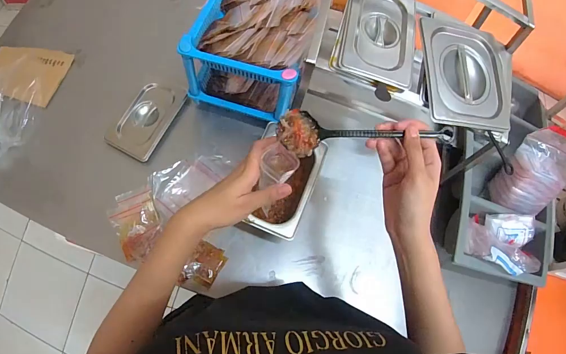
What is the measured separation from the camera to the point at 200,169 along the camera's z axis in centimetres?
65.2

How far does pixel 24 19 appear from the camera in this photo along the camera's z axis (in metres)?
0.72

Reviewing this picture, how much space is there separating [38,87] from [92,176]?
27.1 centimetres

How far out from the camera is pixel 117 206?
1.927ft

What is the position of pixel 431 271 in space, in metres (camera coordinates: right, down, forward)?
(0.165, 0.103, 0.346)

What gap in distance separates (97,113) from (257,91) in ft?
1.14

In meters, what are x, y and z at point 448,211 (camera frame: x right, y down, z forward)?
(0.350, 0.073, 0.666)

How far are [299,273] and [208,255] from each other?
0.553ft

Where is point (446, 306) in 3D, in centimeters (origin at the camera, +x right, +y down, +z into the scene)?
(19.7, 15.0, 35.5)

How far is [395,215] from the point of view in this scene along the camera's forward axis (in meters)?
0.36

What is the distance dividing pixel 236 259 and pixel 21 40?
2.695ft

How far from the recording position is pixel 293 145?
358mm

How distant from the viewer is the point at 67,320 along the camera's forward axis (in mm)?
1230

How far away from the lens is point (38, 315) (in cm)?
120.5

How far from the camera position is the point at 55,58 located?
26.25 inches

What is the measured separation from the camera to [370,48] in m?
0.48
